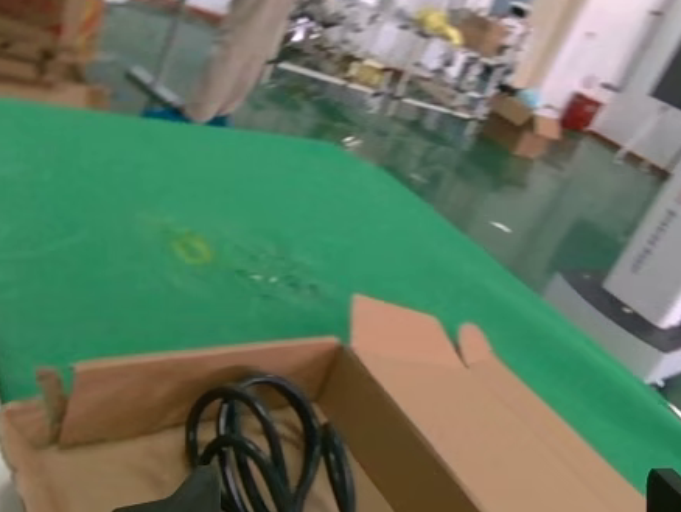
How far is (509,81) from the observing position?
18.280 feet

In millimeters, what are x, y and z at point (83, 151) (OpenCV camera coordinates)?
(-264, -108, 643)

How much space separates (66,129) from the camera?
0.671 metres

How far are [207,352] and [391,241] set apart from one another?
405 mm

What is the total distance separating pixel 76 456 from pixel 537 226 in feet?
12.115

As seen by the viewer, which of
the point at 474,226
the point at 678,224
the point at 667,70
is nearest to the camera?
the point at 678,224

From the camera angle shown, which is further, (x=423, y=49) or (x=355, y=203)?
(x=423, y=49)

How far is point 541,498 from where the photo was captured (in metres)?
0.393

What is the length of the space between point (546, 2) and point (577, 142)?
1.503 metres

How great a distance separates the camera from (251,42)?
258.2cm

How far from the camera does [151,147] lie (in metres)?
0.712

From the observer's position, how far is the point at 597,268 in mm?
3454

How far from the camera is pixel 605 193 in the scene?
5096mm

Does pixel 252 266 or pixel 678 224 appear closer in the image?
pixel 252 266

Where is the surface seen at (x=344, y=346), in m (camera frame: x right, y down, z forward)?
(0.003, 0.061, 0.422)

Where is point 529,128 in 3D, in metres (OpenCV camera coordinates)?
(1.674, -1.129, 5.244)

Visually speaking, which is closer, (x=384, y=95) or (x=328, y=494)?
(x=328, y=494)

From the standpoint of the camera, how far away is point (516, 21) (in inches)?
203.20

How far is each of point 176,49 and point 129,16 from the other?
71.9cm

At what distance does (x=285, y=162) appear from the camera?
0.824m

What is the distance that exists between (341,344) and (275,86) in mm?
4220

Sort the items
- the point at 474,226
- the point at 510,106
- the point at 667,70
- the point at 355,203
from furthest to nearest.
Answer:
the point at 667,70
the point at 510,106
the point at 474,226
the point at 355,203

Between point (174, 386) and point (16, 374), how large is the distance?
0.098 m
